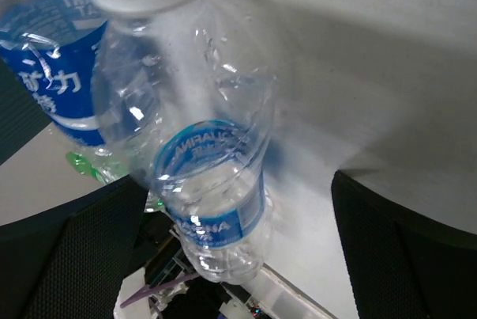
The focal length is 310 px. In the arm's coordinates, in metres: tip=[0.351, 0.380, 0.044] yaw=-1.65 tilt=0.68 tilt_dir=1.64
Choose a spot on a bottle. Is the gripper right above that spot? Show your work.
Bottle: at (51, 24)
Going straight down, the gripper lands at: (239, 174)
Gap right in the picture: about -0.094 m
Gap up in the picture: about 0.050 m
Picture right, in the arm's axes = (cos(yaw), sin(yaw)) = (cos(-1.65), sin(-1.65)) = (-0.079, -0.997)
Picture up, in the arm's axes = (-sin(yaw), cos(yaw)) = (0.997, -0.079)
Move = gap right * picture right + gap up * picture up = -0.094 * (-0.079, -0.997) + 0.050 * (0.997, -0.079) = (0.057, 0.090) m
Goal = tip + move = (0.351, 0.380) + (0.057, 0.090) = (0.408, 0.470) m
Length of the move = sqrt(0.057^2 + 0.090^2) = 0.107 m
Lined up (within 0.02 m)? 0.107 >= 0.02, so no
